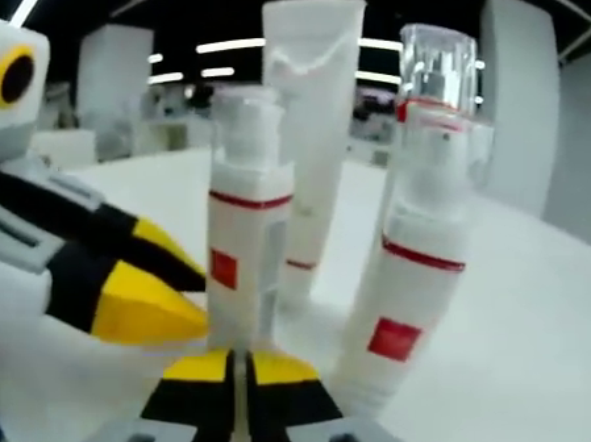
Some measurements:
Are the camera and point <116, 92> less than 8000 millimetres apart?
yes
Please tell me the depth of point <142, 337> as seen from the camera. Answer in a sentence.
The range from the camera to point <142, 337> is 83 millimetres.
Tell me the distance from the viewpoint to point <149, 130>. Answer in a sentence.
The depth at point <149, 130> is 3085 millimetres.
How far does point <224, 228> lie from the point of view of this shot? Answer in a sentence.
Looking through the camera, point <224, 228> is about 97 millimetres away.
